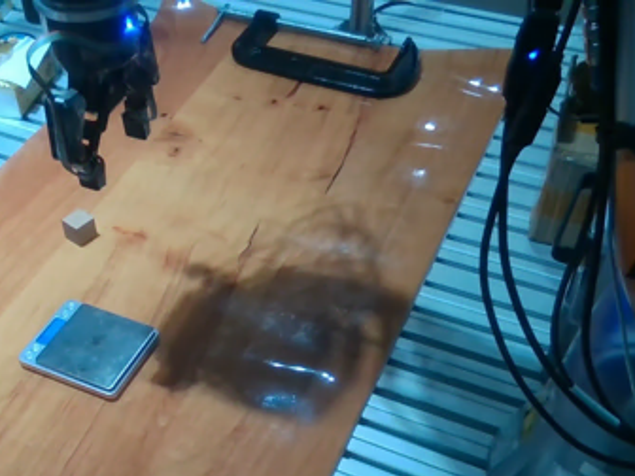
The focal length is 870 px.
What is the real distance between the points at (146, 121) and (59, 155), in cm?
12.1
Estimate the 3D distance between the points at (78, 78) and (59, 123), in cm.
4.2
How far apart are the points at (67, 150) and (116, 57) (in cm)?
9.4
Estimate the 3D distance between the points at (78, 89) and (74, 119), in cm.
3.3
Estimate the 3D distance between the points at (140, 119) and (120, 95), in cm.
6.3
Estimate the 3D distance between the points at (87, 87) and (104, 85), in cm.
2.4
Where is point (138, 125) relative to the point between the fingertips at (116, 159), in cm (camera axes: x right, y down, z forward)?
2.1, -3.7, 1.5
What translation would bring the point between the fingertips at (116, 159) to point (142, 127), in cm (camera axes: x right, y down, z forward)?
2.4, -3.5, 1.4
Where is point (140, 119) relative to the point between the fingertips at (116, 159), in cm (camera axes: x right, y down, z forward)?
2.3, -4.1, 0.8
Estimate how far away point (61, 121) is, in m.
0.74
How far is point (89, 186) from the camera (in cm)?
80.7
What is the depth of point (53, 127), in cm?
75.0
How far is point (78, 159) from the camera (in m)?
0.76
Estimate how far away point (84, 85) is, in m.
0.75
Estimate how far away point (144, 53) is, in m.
0.81
